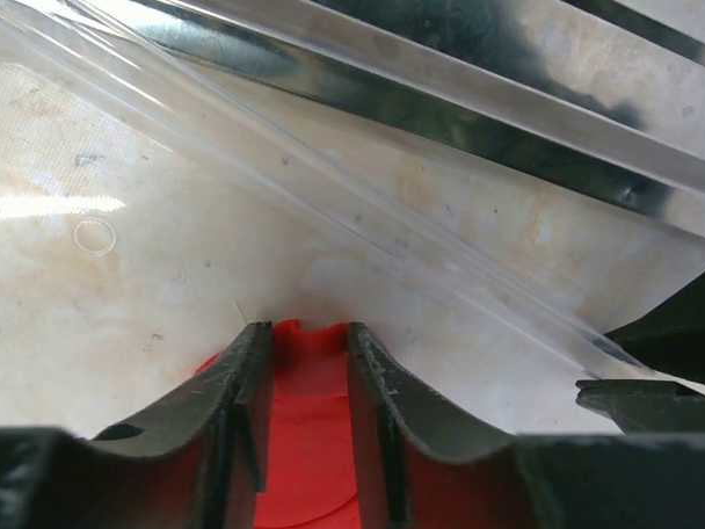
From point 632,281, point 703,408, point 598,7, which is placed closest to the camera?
point 703,408

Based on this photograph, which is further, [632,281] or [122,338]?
[632,281]

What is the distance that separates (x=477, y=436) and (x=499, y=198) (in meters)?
0.088

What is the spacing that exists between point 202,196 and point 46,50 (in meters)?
0.047

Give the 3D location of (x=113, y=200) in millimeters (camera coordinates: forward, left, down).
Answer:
(124, 61, -16)

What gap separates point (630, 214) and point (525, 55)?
6.2cm

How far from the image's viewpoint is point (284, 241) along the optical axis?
0.139 metres

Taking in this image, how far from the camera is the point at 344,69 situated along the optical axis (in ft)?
0.392

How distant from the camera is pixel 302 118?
0.409 feet

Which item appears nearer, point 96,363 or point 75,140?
point 75,140

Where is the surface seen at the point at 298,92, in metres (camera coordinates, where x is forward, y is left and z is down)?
(0.121, 0.013, -0.042)

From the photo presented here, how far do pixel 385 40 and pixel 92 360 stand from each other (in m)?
0.120

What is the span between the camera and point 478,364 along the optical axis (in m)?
0.173

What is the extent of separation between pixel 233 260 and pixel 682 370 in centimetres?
13.0

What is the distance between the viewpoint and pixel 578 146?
0.141m

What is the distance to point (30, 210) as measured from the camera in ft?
0.398

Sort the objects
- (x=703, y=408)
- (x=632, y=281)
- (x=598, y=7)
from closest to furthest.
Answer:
(x=703, y=408)
(x=598, y=7)
(x=632, y=281)

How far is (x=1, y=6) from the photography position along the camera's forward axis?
0.101 metres

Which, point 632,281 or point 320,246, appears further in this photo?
point 632,281

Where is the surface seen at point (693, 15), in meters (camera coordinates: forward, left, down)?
(0.132, -0.087, -0.063)

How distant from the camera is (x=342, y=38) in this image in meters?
0.117

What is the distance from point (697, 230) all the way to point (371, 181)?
0.104 m

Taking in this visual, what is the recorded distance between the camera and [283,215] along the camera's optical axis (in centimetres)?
13.5
